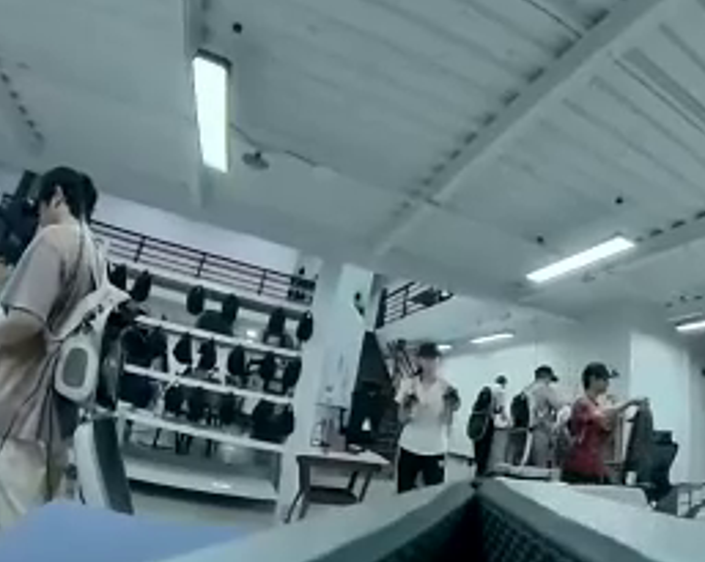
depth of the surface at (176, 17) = 2.12 m
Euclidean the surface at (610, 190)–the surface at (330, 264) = 3.10 m
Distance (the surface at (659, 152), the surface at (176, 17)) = 3.23 m
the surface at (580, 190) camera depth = 3.09 m
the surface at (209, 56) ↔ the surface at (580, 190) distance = 2.90 m
